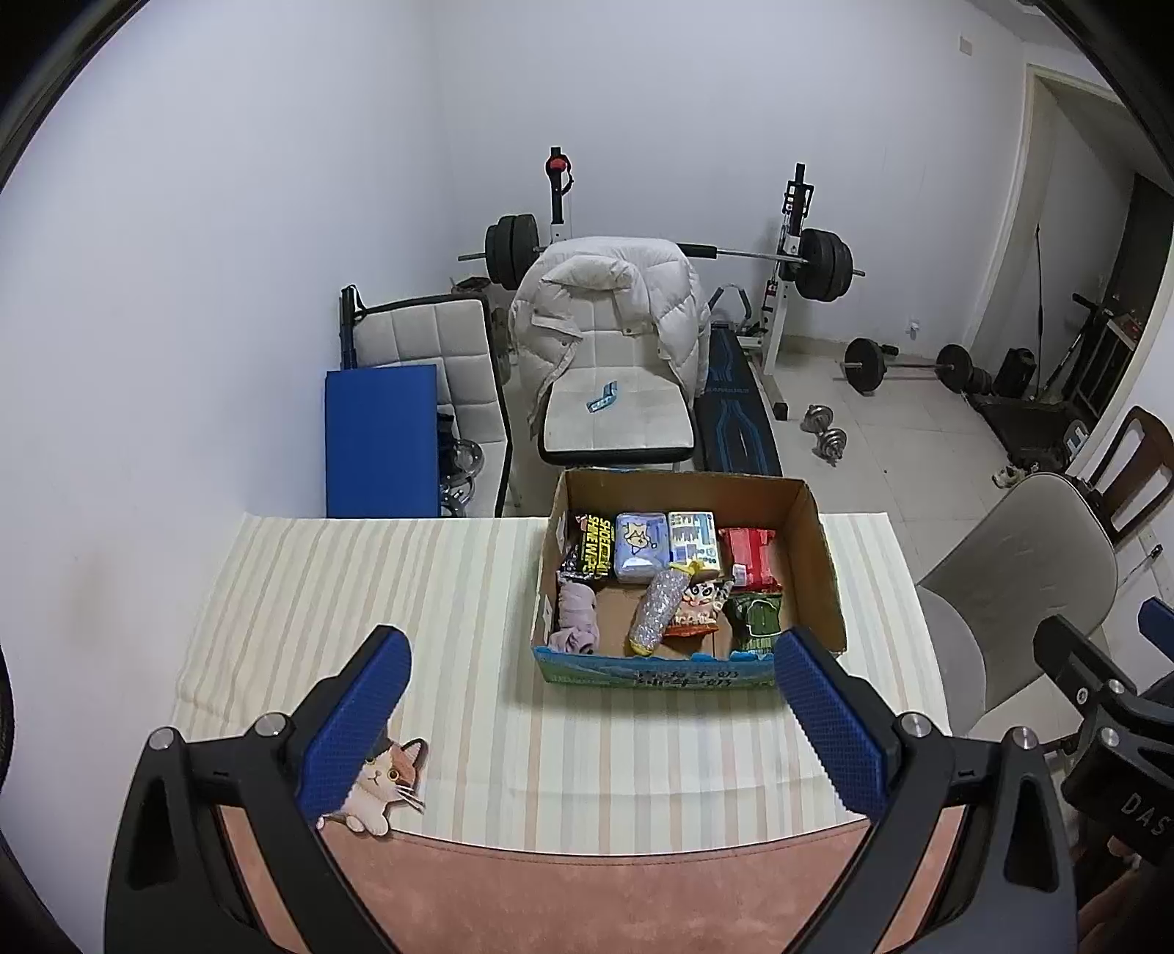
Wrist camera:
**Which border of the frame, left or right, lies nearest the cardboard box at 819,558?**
right

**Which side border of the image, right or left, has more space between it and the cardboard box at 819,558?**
left

